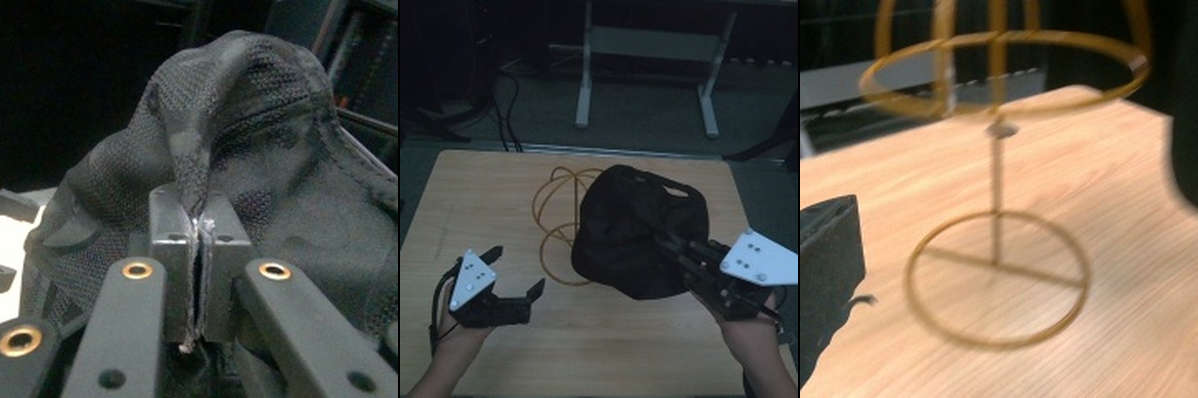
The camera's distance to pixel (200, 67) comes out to 132 millimetres.
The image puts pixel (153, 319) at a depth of 59 millimetres.
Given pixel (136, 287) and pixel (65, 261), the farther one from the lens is pixel (65, 261).
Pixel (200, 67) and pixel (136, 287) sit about 92 millimetres from each other.
